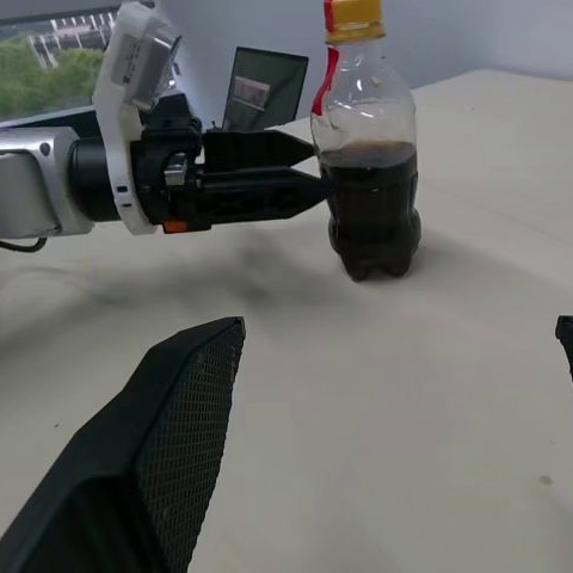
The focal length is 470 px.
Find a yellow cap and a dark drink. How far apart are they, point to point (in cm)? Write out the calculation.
Yellow cap: pixel (350, 18), depth ~ 23.9 cm
Dark drink: pixel (371, 176), depth ~ 26.3 cm
Gap in the image plane ~ 7.6 cm
Depth gap = 26.3 - 23.9 = 2.4 cm
Total distance = sqrt(gap in the image plane**2 + depth gap**2) = sqrt(7.6**2 + 2.4**2) = 8.0 cm
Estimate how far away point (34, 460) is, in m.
0.220
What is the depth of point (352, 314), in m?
0.276
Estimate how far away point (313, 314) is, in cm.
28.1
